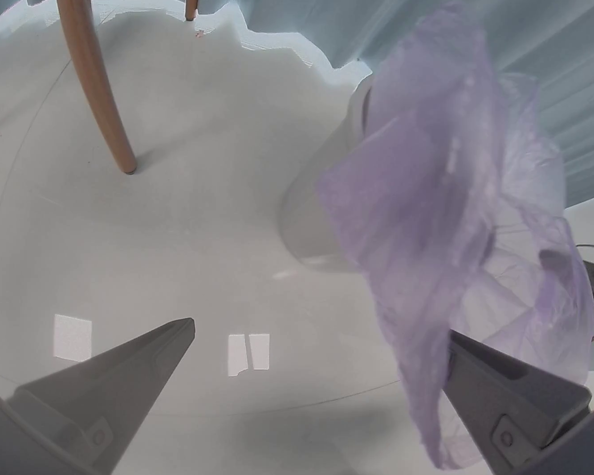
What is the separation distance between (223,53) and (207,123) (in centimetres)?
20.0

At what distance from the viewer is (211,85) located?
1.214ft

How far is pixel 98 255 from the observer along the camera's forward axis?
25.6 cm

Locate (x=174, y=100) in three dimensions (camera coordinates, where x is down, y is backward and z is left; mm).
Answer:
(-240, -338, 221)

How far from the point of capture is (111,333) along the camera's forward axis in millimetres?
243

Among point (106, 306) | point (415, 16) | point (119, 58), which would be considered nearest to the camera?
point (106, 306)

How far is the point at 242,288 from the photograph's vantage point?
33.2 centimetres

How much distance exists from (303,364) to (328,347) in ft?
0.162

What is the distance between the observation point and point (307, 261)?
1.231ft

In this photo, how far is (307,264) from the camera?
0.378 metres

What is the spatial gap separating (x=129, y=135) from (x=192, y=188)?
5.68 inches

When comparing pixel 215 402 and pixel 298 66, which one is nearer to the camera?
pixel 215 402

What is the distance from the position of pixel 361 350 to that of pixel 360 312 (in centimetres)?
6.7

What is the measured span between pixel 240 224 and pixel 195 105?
23.3cm

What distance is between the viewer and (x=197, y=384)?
27.4 centimetres

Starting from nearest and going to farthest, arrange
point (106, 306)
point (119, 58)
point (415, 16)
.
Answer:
point (106, 306), point (119, 58), point (415, 16)

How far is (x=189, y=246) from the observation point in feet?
1.025

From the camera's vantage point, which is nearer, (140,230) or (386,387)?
(140,230)

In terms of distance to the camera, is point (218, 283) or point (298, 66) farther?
point (298, 66)

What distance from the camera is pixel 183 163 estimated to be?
329 millimetres

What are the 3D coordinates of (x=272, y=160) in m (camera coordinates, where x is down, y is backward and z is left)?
(-0.136, -0.393, 0.044)

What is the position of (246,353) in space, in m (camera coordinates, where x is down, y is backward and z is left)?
(0.166, -0.311, 0.072)

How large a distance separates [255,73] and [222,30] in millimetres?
166
